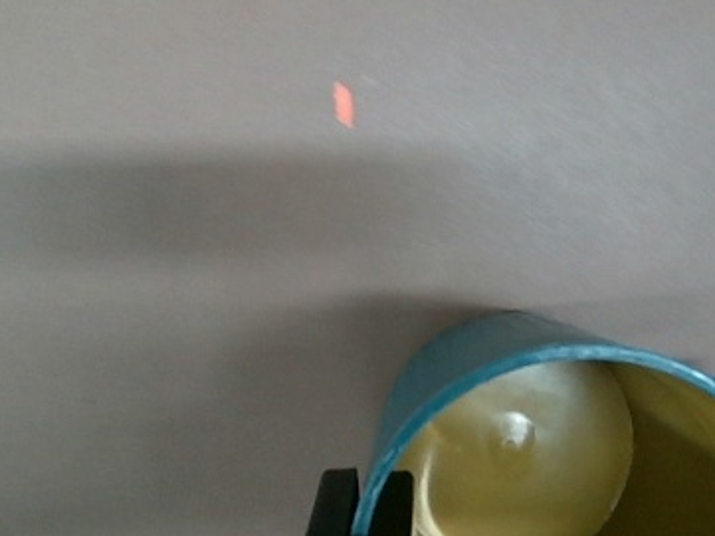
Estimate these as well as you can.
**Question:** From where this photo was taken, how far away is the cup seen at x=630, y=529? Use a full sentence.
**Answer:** The cup seen at x=630, y=529 has a depth from the camera of 199 millimeters.

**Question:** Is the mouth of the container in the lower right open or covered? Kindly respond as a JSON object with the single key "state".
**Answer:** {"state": "open"}

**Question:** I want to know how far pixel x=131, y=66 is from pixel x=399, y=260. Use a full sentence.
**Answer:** The vector from pixel x=131, y=66 to pixel x=399, y=260 has a length of 91 millimeters.

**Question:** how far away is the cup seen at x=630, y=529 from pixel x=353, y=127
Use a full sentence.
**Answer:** The actual distance between pixel x=353, y=127 and the cup seen at x=630, y=529 is close to 131 millimeters.

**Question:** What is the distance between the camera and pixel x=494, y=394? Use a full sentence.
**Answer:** As far as I can tell, pixel x=494, y=394 is 206 millimeters from the camera.

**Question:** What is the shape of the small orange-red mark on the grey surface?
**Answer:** A small, roughly rectangular sliver

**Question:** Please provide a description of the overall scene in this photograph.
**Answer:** A blue container with a yellowish interior, resembling a cup, is in the lower right of the view, with the dark tips of a gripper on either side of its rim. Behind it is a plain greyish surface bearing soft shadows and a small orange-red mark.

